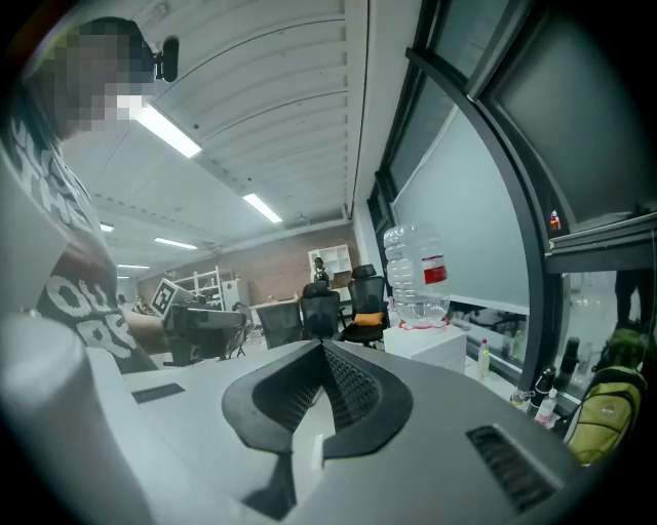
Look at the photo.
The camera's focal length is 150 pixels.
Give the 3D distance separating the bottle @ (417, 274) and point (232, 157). 7.3 feet
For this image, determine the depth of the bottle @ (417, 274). 1.8 feet
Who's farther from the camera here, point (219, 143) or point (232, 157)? point (232, 157)
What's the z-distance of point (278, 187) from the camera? 8.0 feet
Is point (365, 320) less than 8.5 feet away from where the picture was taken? yep
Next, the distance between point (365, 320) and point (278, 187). 8.0 feet
